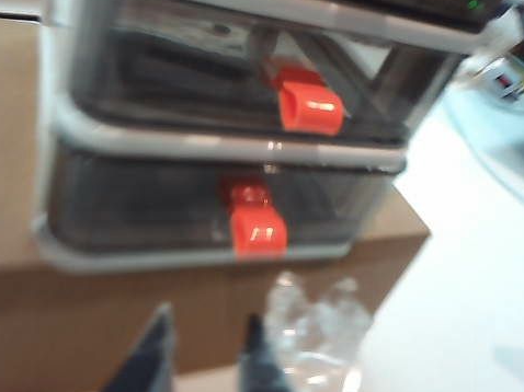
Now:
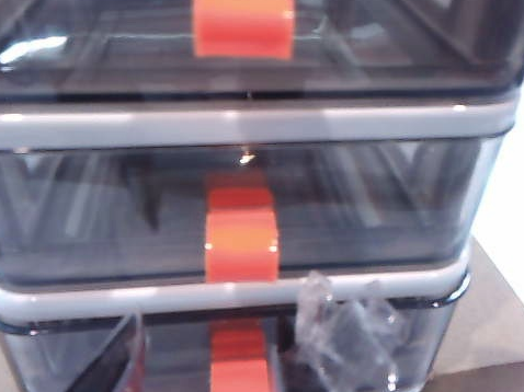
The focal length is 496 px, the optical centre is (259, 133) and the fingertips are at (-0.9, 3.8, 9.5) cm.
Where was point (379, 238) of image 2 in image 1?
[347, 122]
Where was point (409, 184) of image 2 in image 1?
[373, 88]
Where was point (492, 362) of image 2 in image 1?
[391, 233]
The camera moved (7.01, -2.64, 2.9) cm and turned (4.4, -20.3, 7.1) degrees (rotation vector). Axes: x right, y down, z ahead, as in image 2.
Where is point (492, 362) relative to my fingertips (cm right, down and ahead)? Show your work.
Same point in image 1: (391, 233)
Lens distortion: small
Without the rotation = (391, 233) rotated by (-4.4, 20.3, -7.1) degrees = (632, 263)
Shift in x = 632 - 492 = 140 px
Pixels from centre = 632 - 259 = 373 px
Depth = (focal length · move right - pixels from centre · move ahead) / shift = (496 · 7.01 - 373 · 2.9) / 140 = (3476.96 - 1081.7) / 140 = 2395.26 / 140 = 17.1 cm
Right of the camera = (x - centre x) · depth / focal length = (492 - 259) · 17.1 / 496 = 8.0 cm
Down from the camera = (y - centre y) · depth / focal length = (362 - 133) · 17.1 / 496 = 7.9 cm
Offset = (right, down, depth) - fingertips = (8.0, 7.9, 17.1) - (-0.9, 3.8, 9.5) = (8.9, 4.1, 7.6) cm
Between the fingers? no
